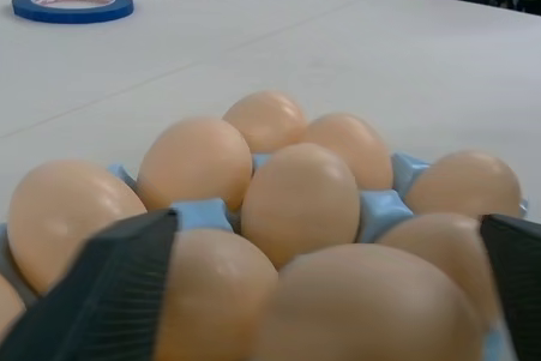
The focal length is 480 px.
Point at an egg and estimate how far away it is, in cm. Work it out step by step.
Location: (301, 206)
Edges: (242, 222), (354, 181)
Size in pixels = √((354 − 242)² + (222 − 181)²) = 119 px
Real size ≈ 3.9 cm
Distance from the camera = focal length × real size ÷ size in pixels = 480 × 3.9 ÷ 119 = 15.7 cm
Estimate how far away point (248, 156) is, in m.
0.175
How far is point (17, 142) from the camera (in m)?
0.266
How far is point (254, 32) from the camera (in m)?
0.483
